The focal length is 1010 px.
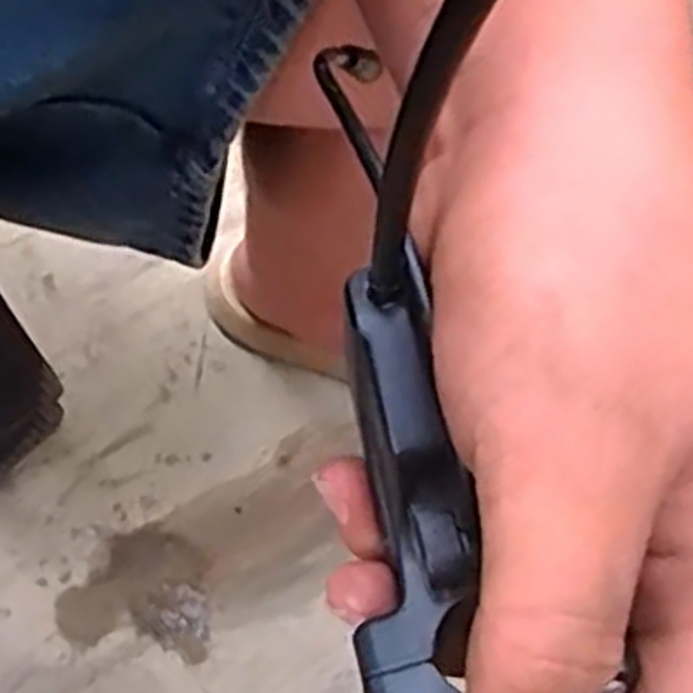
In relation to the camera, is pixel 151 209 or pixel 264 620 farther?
pixel 264 620

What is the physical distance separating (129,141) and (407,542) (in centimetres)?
25.2

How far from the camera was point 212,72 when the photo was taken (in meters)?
0.359

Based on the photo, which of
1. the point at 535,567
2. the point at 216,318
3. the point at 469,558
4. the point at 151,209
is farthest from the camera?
the point at 216,318

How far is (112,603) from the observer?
2.333 ft

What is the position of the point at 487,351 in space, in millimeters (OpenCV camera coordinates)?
(22, 1, 163)

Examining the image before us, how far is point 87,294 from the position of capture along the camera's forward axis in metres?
0.805

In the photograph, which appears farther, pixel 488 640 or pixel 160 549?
pixel 160 549

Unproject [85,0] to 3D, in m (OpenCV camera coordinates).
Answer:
(-0.085, -0.111, 0.345)

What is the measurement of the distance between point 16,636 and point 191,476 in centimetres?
17.3

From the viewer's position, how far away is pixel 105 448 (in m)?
0.757

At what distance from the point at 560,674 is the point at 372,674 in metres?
0.045

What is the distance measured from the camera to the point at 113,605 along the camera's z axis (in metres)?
0.710

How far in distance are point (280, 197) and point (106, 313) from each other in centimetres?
33.4

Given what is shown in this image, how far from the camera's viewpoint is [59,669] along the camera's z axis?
692 mm

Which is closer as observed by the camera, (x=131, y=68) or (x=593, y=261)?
(x=593, y=261)

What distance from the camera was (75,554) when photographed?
2.367ft

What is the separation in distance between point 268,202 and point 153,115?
14.8cm

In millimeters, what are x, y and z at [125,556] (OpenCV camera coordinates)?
(-162, 154, 725)

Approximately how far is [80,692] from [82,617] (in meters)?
0.054

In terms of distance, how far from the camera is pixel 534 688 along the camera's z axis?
0.512 feet

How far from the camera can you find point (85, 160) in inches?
16.29

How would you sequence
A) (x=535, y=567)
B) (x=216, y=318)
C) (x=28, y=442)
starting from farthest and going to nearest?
(x=216, y=318) → (x=28, y=442) → (x=535, y=567)
